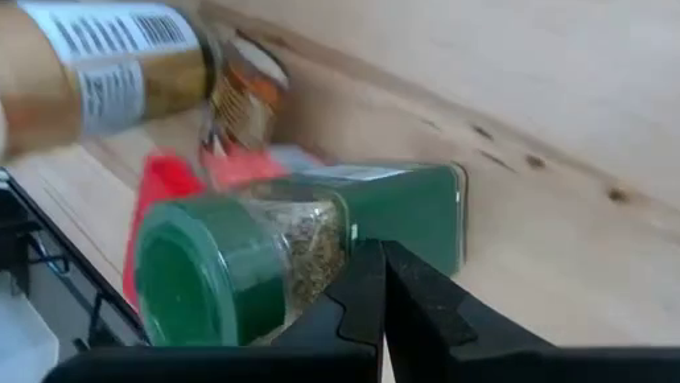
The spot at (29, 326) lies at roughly 235.4 centimetres from the camera.
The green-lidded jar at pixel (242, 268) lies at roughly 9.4 centimetres from the camera.
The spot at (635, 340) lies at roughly 14.1 centimetres from the camera.
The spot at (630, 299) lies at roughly 14.0 centimetres from the camera.
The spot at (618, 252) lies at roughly 13.9 centimetres from the camera.
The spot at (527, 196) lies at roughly 15.4 centimetres from the camera.
